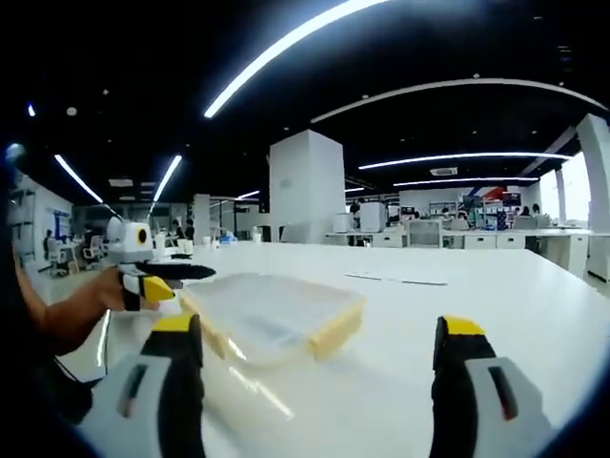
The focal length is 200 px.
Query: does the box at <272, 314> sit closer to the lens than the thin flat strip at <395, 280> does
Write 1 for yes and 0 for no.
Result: 1
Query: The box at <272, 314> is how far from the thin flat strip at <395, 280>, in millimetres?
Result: 423mm
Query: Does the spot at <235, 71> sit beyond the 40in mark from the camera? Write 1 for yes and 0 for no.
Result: 1
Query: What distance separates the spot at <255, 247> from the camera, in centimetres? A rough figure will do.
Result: 137cm
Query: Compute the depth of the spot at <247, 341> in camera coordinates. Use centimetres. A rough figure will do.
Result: 11cm
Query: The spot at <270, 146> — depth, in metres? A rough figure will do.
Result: 3.80m
